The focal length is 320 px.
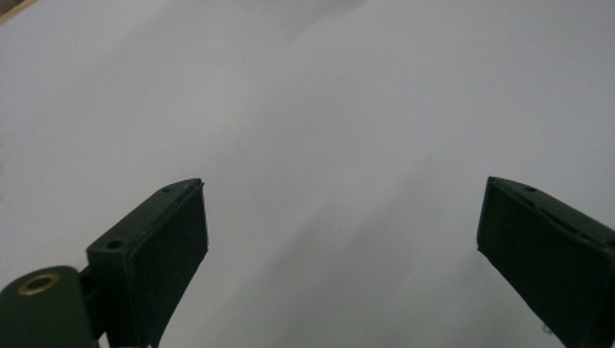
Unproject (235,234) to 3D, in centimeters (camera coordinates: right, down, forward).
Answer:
(-3.4, 2.8, 14.7)

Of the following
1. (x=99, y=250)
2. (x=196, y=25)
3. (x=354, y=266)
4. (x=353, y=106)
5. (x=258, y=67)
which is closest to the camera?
(x=99, y=250)

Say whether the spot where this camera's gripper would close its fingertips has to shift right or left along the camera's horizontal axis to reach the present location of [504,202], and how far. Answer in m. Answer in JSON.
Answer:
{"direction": "right", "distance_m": 0.043}

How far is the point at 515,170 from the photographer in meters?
0.133

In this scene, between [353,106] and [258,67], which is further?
[258,67]

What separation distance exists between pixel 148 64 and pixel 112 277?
0.192m

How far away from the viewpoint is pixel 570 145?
133mm

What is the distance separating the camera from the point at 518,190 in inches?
3.21

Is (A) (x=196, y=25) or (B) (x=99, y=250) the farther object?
(A) (x=196, y=25)

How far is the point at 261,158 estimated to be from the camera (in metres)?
0.161

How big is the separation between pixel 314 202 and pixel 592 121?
0.126 metres

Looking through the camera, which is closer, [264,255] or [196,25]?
[264,255]

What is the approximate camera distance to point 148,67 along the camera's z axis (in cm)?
21.1

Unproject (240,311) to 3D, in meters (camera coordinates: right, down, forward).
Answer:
(-0.028, 0.057, 0.132)

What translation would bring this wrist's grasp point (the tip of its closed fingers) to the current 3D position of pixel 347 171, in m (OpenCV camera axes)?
(0.009, -0.009, 0.035)

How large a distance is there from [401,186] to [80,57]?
0.811ft

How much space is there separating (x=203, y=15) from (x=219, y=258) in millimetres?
174

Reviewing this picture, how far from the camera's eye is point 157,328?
0.070 m

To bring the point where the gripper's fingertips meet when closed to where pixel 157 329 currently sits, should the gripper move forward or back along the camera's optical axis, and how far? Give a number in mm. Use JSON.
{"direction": "back", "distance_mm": 44}

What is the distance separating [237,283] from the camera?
137mm

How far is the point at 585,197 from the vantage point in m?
0.123

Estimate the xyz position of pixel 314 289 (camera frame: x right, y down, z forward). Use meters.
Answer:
(0.002, 0.047, 0.129)

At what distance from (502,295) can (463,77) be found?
10.3 cm

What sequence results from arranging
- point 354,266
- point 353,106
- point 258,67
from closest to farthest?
point 354,266 → point 353,106 → point 258,67

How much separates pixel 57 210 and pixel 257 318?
13.3cm

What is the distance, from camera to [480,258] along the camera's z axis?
12.2 centimetres

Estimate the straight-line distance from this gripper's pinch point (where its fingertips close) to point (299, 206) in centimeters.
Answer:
3.6
